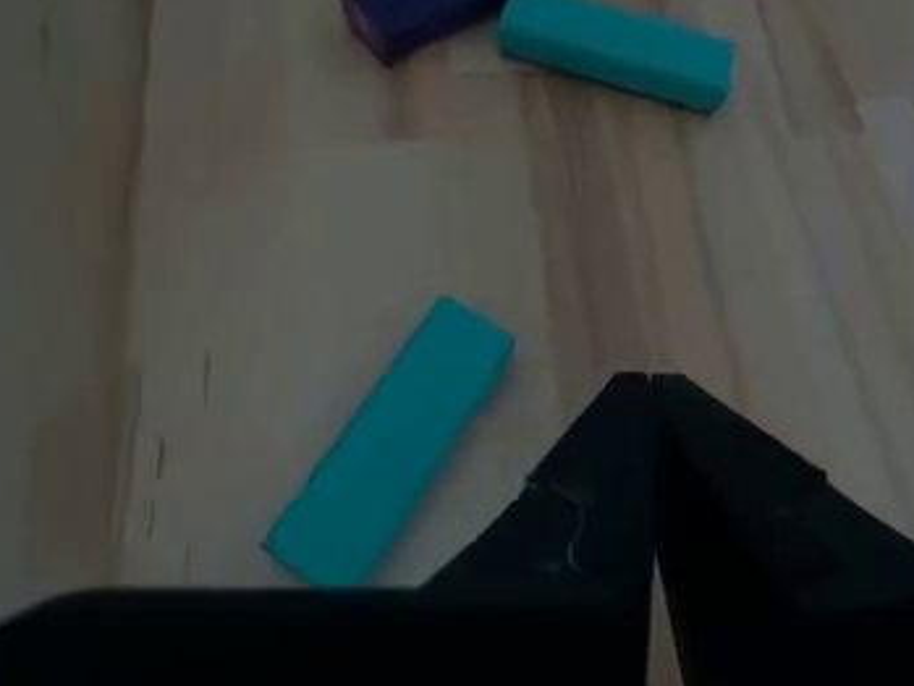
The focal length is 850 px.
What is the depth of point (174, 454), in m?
0.209
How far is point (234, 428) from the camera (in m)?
0.214
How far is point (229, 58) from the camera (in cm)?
26.6
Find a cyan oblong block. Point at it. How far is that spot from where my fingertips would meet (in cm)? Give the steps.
Where the fingertips would meet: at (648, 411), depth ≈ 10.9 cm
Cyan oblong block: at (388, 438), depth ≈ 20.5 cm
Forward = object depth − fingertip depth = 20.5 − 10.9 = 9.6 cm
Right of the fingertips ≈ -5.3 cm
Down from the fingertips ≈ 2.3 cm
Total distance = √(forward² + right² + down²) = √(9.6² + (-5.3)² + 2.3²) = 11.2 cm
